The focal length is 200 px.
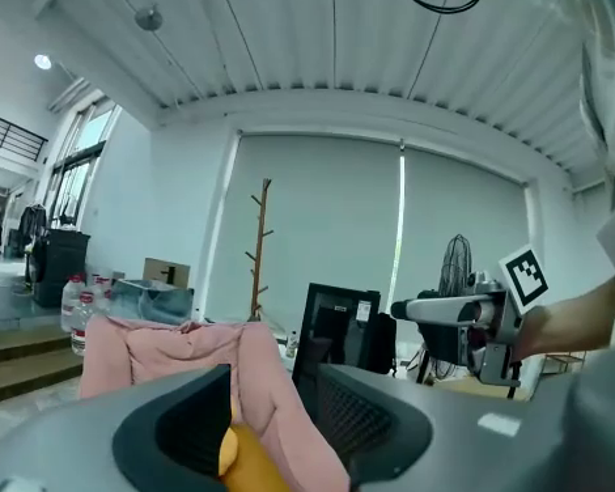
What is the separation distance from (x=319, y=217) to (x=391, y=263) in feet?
2.51

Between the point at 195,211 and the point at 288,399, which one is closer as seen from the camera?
the point at 288,399

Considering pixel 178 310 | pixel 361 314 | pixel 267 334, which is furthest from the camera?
pixel 178 310

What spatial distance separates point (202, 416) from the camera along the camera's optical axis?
0.05 metres

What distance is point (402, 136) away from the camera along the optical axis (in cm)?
184.2

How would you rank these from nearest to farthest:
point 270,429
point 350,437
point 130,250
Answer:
point 350,437, point 270,429, point 130,250

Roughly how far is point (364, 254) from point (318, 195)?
67.9 centimetres

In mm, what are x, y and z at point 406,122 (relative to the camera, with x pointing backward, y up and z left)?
(-1753, 1210, -986)

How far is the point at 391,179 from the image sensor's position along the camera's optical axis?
1873mm

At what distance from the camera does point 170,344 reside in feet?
1.44

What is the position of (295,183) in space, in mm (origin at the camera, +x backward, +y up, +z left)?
(-1886, 601, 110)

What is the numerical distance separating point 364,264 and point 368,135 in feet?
4.25

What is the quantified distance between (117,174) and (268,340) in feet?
9.72

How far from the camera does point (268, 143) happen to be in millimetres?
1991

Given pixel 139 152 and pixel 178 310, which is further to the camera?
pixel 139 152

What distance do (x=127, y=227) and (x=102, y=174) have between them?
1216 millimetres

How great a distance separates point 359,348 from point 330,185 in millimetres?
1438

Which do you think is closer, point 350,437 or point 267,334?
point 350,437

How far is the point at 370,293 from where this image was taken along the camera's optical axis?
1003 mm

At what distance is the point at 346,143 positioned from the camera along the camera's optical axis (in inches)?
76.82

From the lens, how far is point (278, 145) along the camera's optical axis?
1977 mm

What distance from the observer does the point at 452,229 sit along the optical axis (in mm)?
1784

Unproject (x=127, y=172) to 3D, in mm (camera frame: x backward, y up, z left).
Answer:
(-1839, 1043, 2219)
